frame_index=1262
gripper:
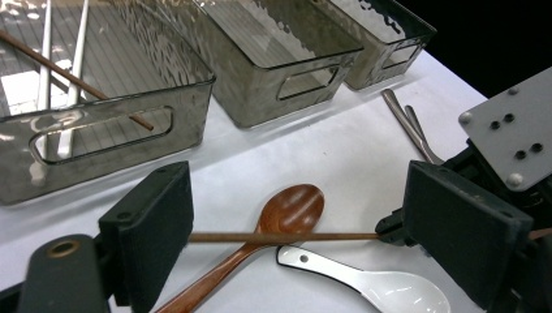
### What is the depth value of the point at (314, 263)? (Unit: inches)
About 8.4in.

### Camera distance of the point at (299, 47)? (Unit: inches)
About 15.2in.

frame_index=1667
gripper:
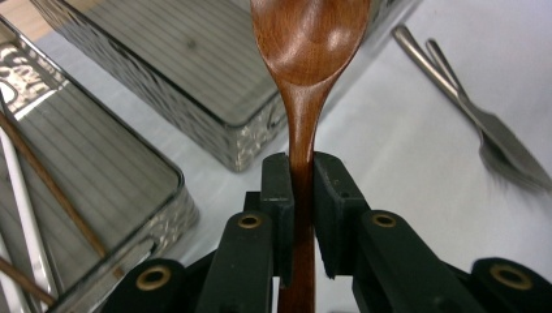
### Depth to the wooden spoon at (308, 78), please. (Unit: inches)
About 3.3in.

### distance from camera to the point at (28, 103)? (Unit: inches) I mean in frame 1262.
About 9.2in.

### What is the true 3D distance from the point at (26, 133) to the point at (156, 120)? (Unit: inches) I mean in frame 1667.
About 4.0in.

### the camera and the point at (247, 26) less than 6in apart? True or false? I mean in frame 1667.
False.

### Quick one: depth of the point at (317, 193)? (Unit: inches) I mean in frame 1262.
About 9.7in.

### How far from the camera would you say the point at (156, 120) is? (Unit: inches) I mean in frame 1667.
About 9.7in.

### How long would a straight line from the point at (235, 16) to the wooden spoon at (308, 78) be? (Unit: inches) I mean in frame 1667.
About 10.3in.

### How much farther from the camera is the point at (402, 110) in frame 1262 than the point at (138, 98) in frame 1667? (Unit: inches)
6.0in.

